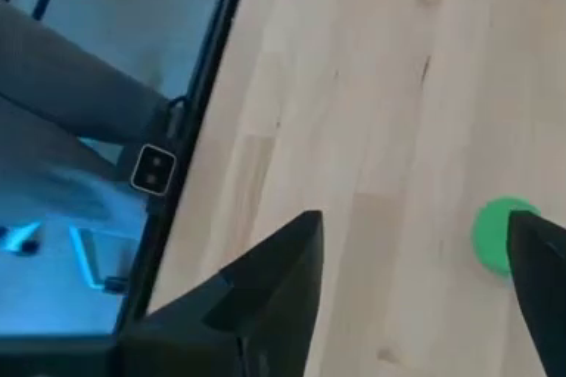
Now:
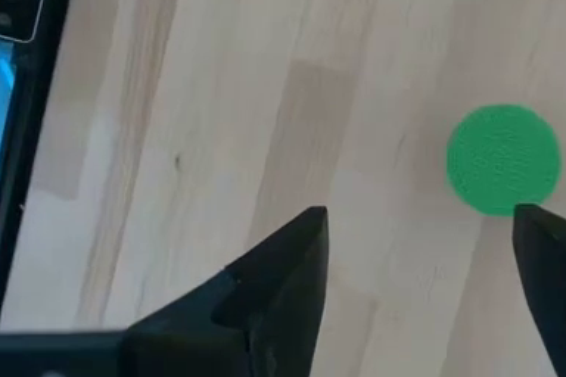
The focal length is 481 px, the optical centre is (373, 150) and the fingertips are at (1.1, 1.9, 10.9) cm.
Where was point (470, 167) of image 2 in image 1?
[490, 244]
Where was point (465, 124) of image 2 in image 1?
[482, 212]
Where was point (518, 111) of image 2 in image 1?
[514, 200]
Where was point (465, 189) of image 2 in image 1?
[488, 262]
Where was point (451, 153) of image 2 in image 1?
[476, 238]
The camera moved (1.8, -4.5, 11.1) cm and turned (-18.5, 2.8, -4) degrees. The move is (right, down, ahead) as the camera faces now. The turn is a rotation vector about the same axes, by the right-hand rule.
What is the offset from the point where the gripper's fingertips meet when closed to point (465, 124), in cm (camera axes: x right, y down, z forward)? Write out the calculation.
In image 1: (482, 212)
Lens distortion: small
With the camera's turn undone = (482, 212) rotated by (18.5, -2.8, 4) degrees = (459, 62)
Parallax in y = 62 − 124 = -62 px
Pixels from centre = 62 − 150 = -88 px
Depth = (focal length × move down − pixels from centre × move ahead) ÷ parallax = (481 × (-4.5) − (-88) × 11.1) ÷ (-62) = (-2164.5 − (-976.8)) ÷ (-62) = -1187.7 ÷ (-62) = 19.2 cm
Right of the camera = (x − centre x) × depth ÷ focal length = (465 − 373) × 19.2 ÷ 481 = 3.7 cm
Down from the camera = (y − centre y) × depth ÷ focal length = (124 − 150) × 19.2 ÷ 481 = -1.0 cm
From the fingertips = (right, down, depth) − fingertips = (3.7, -1.0, 19.2) − (1.1, 1.9, 10.9) = (2.6, -2.9, 8.3) cm
Would closing now pinch that exact spot? no
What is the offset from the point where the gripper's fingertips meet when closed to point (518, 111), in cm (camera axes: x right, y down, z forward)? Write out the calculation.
In image 1: (514, 200)
Lens distortion: small
With the camera's turn undone = (514, 200) rotated by (18.5, -2.8, 4) degrees = (492, 52)
Parallax in y = 52 − 111 = -59 px
Pixels from centre = 52 − 150 = -98 px
Depth = (focal length × move down − pixels from centre × move ahead) ÷ parallax = (481 × (-4.5) − (-98) × 11.1) ÷ (-59) = (-2164.5 − (-1087.8)) ÷ (-59) = -1076.7 ÷ (-59) = 18.2 cm
Right of the camera = (x − centre x) × depth ÷ focal length = (518 − 373) × 18.2 ÷ 481 = 5.5 cm
Down from the camera = (y − centre y) × depth ÷ focal length = (111 − 150) × 18.2 ÷ 481 = -1.5 cm
From the fingertips = (right, down, depth) − fingertips = (5.5, -1.5, 18.2) − (1.1, 1.9, 10.9) = (4.4, -3.4, 7.3) cm
Would closing now pinch that exact spot? no
